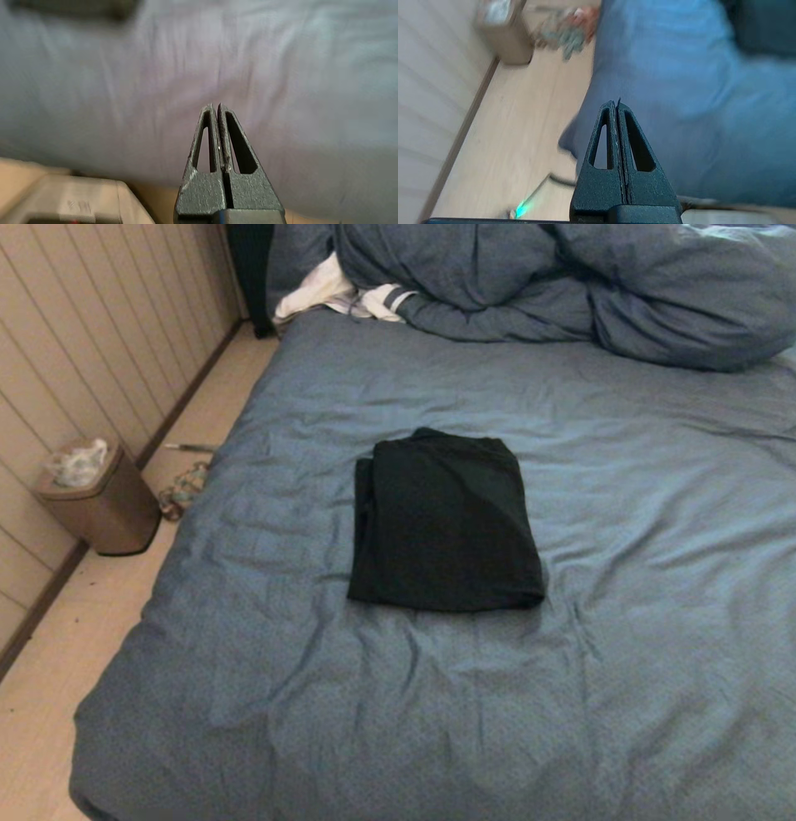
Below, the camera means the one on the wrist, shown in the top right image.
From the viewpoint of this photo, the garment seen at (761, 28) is 16.5 inches away.
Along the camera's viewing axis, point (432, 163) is 37.8 inches out.
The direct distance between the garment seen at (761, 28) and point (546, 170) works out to 37.5 inches.
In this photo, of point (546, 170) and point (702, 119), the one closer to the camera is point (702, 119).
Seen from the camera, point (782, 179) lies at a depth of 13.7 inches.
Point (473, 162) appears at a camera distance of 41.3 inches.
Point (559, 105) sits 45.6 inches from the camera.
